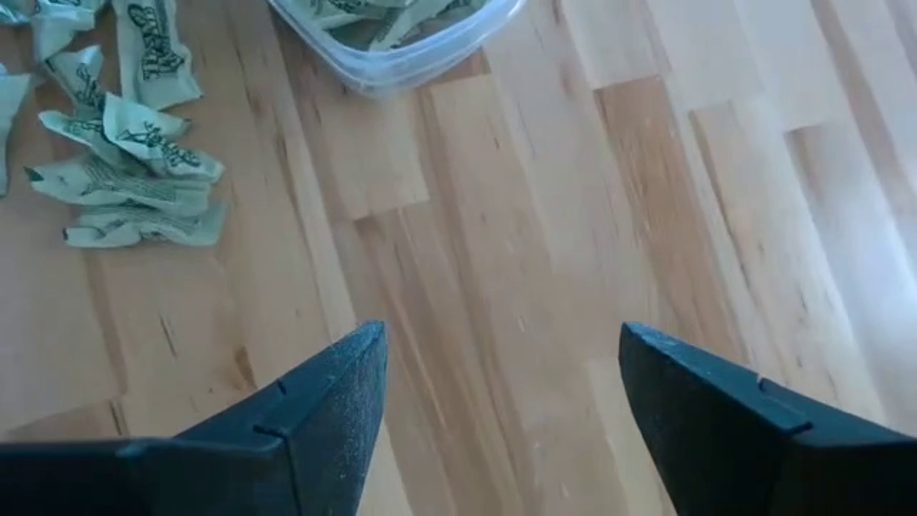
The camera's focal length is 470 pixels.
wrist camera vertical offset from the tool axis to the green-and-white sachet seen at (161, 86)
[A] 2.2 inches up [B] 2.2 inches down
[A]
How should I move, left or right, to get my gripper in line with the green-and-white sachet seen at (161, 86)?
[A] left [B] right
[A]
